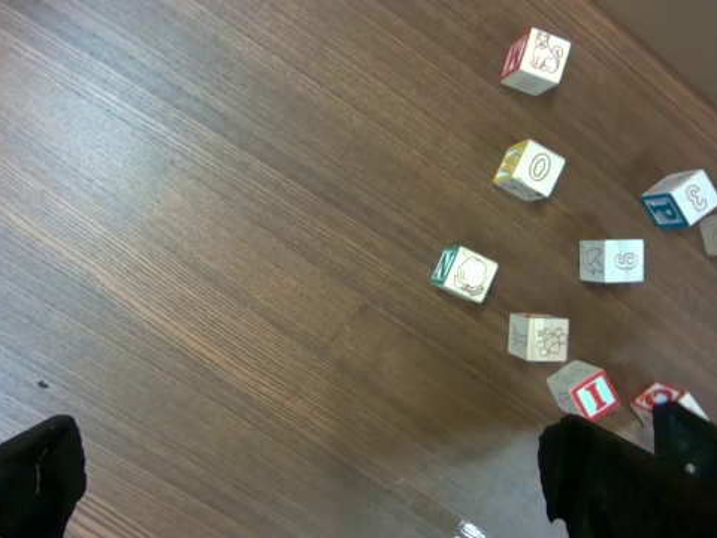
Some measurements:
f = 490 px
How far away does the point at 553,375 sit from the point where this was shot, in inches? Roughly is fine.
15 inches
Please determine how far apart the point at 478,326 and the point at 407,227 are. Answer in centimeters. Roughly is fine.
9 centimeters
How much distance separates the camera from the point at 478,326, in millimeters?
370 millimeters
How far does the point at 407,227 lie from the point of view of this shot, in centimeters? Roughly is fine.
36 centimeters
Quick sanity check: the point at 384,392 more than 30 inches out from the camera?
no
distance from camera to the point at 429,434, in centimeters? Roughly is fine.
36 centimeters
